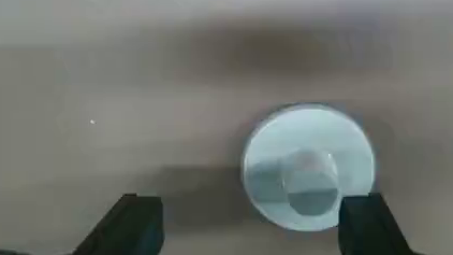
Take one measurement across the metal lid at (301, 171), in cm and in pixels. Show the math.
Physical size ~ 6.1 cm
Endpoints: (260, 213), (352, 120)
Size in pixels = sqrt((352 - 260)**2 + (213 - 120)**2) = 131 px
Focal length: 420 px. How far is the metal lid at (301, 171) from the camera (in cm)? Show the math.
Distance from the camera = focal length * physical size / size in pixels = 420 * 6.1 / 131 = 19.6 cm
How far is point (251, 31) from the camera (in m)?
0.184
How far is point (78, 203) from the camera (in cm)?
19.9
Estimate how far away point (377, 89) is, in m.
0.189
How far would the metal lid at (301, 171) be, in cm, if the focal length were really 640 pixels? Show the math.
Distance from the camera = focal length * physical size / size in pixels = 640 * 6.1 / 131 = 29.8 cm
